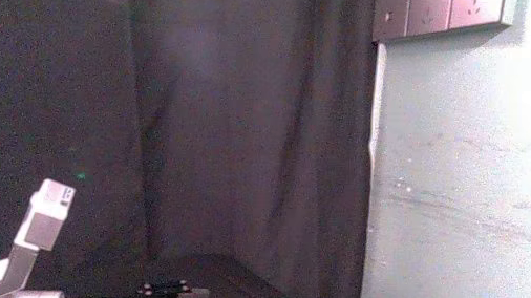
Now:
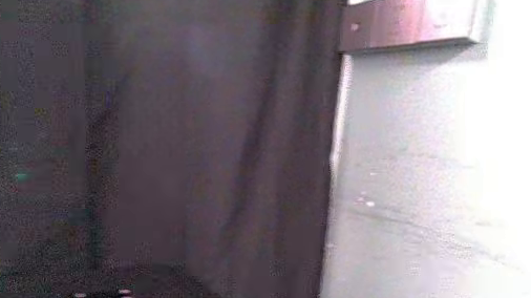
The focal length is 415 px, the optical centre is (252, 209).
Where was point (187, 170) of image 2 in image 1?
[231, 165]
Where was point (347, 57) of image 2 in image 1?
[382, 46]
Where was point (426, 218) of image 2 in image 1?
[465, 202]
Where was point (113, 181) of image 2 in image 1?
[165, 178]
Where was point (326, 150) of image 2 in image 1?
[364, 139]
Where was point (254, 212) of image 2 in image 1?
[296, 201]
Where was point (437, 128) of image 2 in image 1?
[473, 112]
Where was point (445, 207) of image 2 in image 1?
[483, 190]
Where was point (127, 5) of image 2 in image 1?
[170, 15]
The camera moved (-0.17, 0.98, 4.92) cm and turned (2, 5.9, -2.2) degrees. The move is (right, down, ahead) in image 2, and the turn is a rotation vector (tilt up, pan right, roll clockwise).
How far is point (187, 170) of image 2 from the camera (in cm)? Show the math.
In image 1: (231, 165)
Lens distortion: small
Corrected for the turn = (231, 165) rotated by (-2, -5.9, 2.2) degrees = (189, 178)
Shift in y = 178 − 170 = 8 px, too small to triangulate
Depth ≈ 81.6 cm
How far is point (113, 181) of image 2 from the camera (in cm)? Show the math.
In image 1: (165, 178)
Lens distortion: small
Corrected for the turn = (165, 178) rotated by (-2, -5.9, 2.2) degrees = (121, 188)
Shift in x = 121 − 113 = 8 px, too small to triangulate
Depth ≈ 76.9 cm
